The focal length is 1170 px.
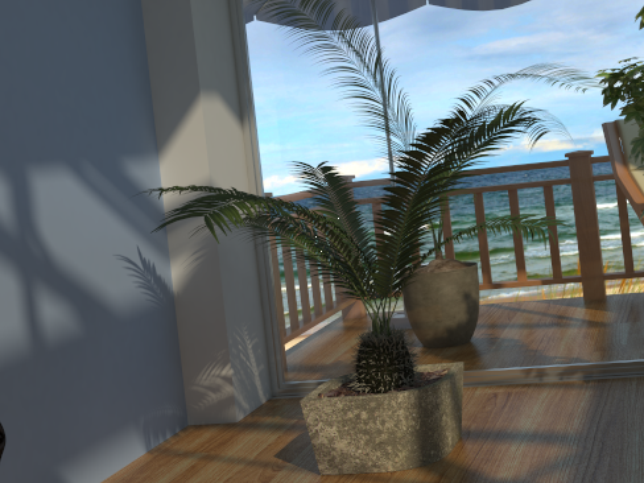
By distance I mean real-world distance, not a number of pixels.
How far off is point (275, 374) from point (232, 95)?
1162mm

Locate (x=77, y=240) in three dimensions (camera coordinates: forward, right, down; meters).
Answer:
(3.91, -0.80, -0.01)

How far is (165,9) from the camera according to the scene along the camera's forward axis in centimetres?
447

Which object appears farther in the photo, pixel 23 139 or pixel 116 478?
pixel 116 478

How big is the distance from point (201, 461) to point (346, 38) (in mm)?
1757

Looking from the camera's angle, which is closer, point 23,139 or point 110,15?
point 23,139

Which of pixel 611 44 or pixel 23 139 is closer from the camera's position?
pixel 23 139

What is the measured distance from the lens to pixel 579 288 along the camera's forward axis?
4542mm

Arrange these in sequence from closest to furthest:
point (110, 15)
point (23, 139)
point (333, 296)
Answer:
point (23, 139) → point (110, 15) → point (333, 296)

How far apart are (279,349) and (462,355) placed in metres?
0.77

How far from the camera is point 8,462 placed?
11.4 ft

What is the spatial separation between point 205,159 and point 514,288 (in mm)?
1309

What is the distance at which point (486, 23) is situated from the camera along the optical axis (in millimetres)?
4530

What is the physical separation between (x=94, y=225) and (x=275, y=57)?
1192 mm

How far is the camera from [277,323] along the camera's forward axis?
4.93 m

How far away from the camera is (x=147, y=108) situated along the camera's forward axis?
4.47m

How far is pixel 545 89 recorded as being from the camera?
4.49 metres

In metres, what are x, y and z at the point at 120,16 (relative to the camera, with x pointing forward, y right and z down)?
(4.32, -0.74, -0.83)

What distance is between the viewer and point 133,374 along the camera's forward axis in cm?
423

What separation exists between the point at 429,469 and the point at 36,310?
1.28 meters

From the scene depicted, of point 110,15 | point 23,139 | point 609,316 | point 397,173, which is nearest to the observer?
point 397,173

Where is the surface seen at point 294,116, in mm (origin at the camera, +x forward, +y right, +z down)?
(4803, -111, -513)

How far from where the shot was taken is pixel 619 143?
4436 mm
